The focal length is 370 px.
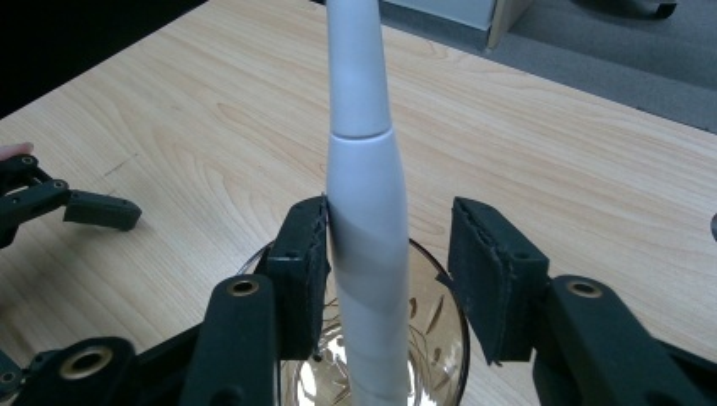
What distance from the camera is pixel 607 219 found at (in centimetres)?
23.8

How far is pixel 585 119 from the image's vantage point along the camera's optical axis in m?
0.29

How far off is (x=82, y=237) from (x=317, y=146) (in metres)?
0.18

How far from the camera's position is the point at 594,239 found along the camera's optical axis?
0.754 feet

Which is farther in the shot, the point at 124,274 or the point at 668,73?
the point at 668,73

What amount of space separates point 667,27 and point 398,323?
174.6 cm

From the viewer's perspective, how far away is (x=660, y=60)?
120.4 cm

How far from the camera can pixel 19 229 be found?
261mm

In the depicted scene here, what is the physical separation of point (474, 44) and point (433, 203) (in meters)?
1.26

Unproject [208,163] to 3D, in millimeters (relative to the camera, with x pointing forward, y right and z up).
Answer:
(286, -116, 31)

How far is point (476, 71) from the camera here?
1.087 ft

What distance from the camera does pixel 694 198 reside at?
24.2 cm

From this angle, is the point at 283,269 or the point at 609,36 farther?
the point at 609,36

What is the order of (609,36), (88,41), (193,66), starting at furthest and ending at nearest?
(609,36), (88,41), (193,66)

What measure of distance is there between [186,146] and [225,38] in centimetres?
15.8

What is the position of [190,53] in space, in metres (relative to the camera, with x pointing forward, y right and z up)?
(0.377, -0.173, 0.154)

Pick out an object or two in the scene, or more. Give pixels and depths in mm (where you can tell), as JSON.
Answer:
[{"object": "white electric toothbrush", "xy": [364, 220], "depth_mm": 88}, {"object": "glass cup", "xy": [440, 334]}]

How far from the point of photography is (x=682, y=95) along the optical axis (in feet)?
3.63
